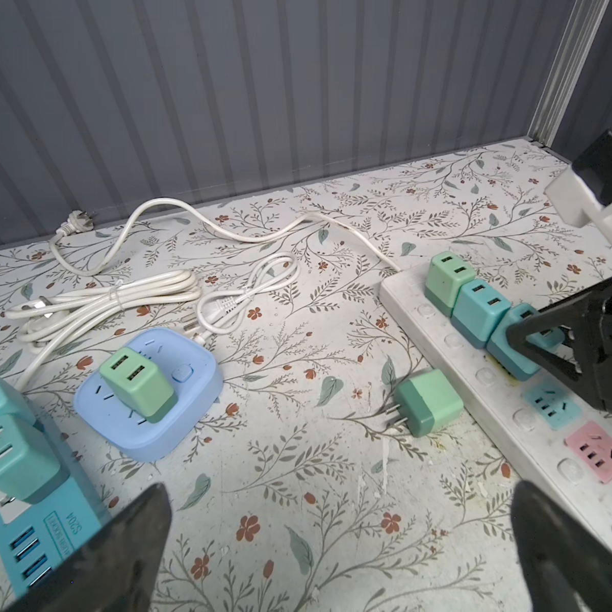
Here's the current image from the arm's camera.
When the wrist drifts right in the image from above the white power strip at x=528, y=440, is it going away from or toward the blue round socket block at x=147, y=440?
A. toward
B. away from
B
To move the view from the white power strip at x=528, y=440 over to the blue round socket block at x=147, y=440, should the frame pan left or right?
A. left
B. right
A
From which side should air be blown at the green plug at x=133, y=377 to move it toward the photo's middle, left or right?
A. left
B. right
A
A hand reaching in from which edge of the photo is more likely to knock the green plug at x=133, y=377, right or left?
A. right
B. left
B
